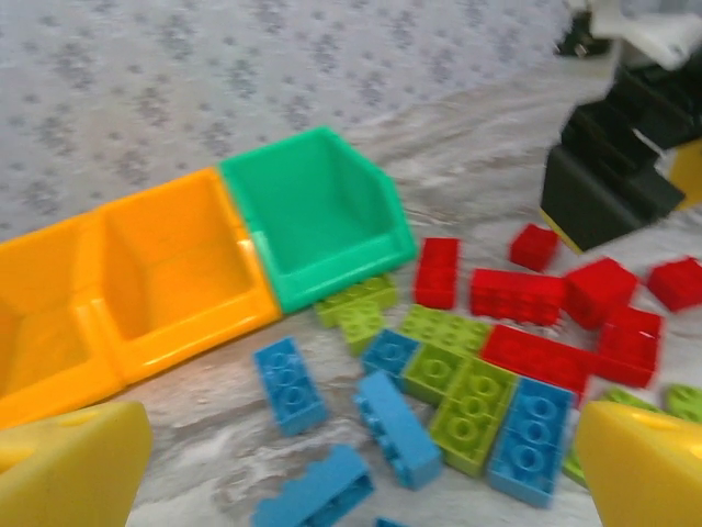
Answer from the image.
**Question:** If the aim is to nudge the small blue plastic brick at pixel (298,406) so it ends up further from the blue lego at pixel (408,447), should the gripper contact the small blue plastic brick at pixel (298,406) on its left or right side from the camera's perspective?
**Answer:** Right

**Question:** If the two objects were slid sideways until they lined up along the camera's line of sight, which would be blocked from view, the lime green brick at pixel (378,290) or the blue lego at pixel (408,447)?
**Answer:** The lime green brick

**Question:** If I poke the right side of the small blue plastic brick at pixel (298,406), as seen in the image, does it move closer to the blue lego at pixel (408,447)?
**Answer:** No

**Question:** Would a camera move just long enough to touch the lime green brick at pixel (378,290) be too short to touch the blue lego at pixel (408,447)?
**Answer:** No

